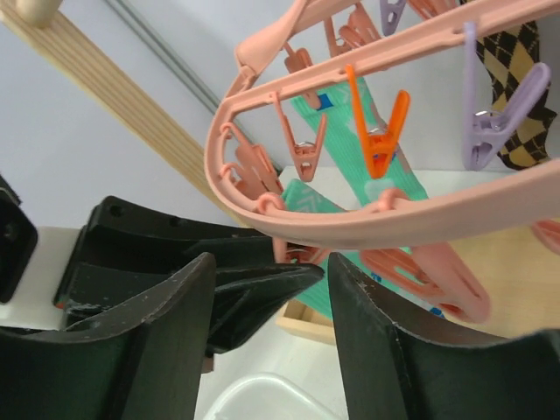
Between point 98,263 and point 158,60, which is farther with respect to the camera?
point 158,60

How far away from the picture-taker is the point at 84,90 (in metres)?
0.374

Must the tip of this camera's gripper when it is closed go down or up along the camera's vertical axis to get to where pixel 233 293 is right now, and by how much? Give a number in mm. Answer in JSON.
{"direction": "down", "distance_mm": 23}

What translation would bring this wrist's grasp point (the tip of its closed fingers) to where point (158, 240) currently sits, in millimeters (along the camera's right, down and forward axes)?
(-63, -5, 40)

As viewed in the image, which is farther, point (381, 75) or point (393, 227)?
point (381, 75)

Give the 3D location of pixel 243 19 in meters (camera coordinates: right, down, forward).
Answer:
(-0.062, -0.329, 0.579)

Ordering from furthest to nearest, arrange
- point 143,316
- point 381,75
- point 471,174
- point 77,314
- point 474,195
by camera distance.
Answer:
point 471,174, point 381,75, point 77,314, point 474,195, point 143,316

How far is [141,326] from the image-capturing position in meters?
0.072

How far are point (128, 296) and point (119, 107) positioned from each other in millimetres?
301

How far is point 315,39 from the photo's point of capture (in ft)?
1.707

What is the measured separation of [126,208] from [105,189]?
2.088ft

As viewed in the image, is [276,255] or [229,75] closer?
[276,255]

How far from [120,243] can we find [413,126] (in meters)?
0.531

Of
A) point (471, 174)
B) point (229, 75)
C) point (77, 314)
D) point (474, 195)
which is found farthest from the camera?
point (229, 75)

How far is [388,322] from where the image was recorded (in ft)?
0.253

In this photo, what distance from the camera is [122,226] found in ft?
0.604

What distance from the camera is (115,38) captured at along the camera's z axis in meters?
0.720

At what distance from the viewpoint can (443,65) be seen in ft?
1.497

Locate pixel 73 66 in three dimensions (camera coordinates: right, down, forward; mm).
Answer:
(-219, -156, 359)

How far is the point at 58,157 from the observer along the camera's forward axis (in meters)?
0.687

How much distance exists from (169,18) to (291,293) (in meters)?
0.691

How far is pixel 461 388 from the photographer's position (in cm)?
5.0

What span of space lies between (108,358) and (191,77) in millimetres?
855

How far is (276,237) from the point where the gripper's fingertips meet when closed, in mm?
21

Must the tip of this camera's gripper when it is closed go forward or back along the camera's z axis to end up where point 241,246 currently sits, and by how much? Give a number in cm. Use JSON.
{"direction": "forward", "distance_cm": 4.7}

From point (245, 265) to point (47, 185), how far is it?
66.2 centimetres

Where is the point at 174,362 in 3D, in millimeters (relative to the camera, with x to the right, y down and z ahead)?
(-28, 39, 89)
